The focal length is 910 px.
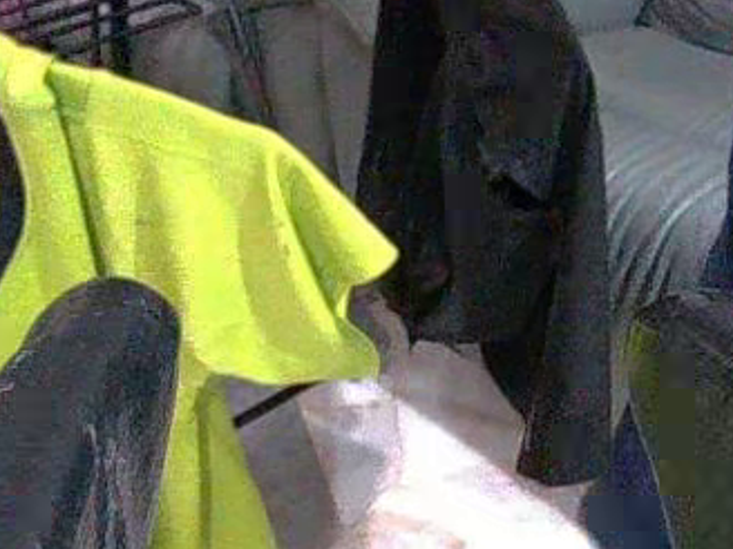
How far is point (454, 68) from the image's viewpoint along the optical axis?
0.662m

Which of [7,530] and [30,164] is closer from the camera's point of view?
[7,530]

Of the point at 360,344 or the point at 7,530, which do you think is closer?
the point at 7,530

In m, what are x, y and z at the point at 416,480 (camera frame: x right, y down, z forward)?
(0.061, 0.254, 1.118)

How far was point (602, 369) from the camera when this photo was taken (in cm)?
66.6

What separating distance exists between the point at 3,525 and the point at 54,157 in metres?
0.420

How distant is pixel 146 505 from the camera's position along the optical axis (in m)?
0.084

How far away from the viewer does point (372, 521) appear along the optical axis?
1072 millimetres

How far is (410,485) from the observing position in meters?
1.112

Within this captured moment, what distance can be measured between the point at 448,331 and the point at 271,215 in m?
0.367

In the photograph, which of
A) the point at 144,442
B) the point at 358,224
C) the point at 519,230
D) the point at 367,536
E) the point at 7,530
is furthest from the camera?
the point at 367,536

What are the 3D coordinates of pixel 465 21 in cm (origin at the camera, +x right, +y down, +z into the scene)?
(7.1, -18.1, 65.4)

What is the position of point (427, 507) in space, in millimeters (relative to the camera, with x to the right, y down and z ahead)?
(72, 278, 1081)

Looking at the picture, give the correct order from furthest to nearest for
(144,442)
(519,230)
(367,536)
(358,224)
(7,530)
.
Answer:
(367,536)
(519,230)
(358,224)
(144,442)
(7,530)

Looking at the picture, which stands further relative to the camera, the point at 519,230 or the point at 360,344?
the point at 519,230

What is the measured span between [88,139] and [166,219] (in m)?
0.055

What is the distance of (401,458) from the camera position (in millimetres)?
1143

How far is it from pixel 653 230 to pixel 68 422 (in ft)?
2.806

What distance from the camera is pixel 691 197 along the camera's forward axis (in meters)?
0.879

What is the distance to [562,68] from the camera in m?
0.601

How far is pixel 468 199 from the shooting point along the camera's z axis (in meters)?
0.668

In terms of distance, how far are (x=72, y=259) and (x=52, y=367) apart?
16.50 inches

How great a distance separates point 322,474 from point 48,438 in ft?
3.597
